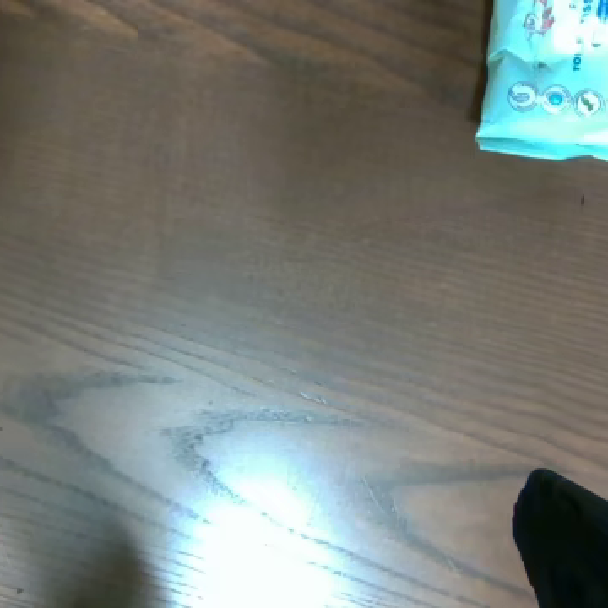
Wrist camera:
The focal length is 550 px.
(1) In this picture, the packet is left of the gripper or right?
Solution: right
(2) How far away along the pointing direction is the packet from the gripper fingertips?
Solution: 0.213m
(3) in gripper-cam coordinates, is the packet an up move or a down move?
Solution: up
